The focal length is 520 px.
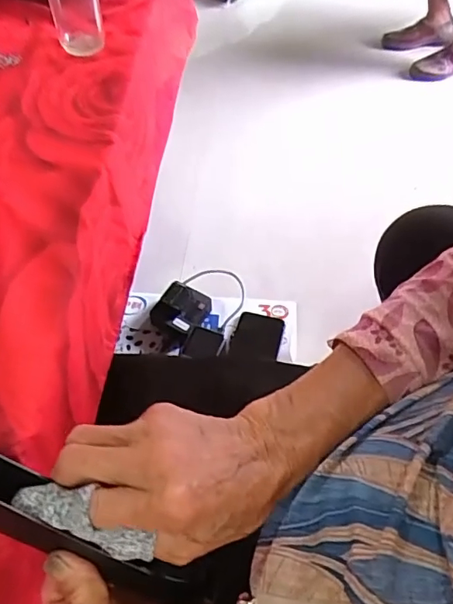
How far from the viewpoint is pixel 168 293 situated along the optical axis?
80.4 centimetres

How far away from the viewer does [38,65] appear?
524mm

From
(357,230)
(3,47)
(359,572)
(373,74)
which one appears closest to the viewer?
(359,572)

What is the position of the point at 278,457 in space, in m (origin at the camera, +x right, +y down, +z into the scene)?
(0.030, 0.089, 0.298)

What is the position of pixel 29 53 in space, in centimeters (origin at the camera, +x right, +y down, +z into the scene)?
(-20.8, -26.2, 53.5)

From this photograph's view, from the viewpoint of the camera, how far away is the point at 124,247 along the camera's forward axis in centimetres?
50.7

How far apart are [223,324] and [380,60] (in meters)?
1.195

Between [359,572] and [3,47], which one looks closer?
[359,572]

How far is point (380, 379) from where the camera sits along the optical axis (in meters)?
0.327

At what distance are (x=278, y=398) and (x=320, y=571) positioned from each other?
99 millimetres

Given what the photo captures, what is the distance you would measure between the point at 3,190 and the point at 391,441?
340mm

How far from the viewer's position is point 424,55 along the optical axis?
164.6cm

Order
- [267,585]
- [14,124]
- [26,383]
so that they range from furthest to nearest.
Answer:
[14,124], [26,383], [267,585]

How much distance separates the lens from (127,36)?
56.2 cm

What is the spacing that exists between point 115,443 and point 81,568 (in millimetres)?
66

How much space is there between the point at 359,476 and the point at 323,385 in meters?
0.062

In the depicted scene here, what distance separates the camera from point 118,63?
0.532 metres

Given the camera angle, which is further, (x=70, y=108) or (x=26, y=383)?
(x=70, y=108)

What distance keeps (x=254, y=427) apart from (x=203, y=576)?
0.089 m

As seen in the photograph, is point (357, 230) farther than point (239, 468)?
Yes

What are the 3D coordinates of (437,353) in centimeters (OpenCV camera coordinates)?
(13.3, 3.3, 33.0)

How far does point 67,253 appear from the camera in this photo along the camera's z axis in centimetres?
38.3

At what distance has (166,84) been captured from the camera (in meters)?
0.667
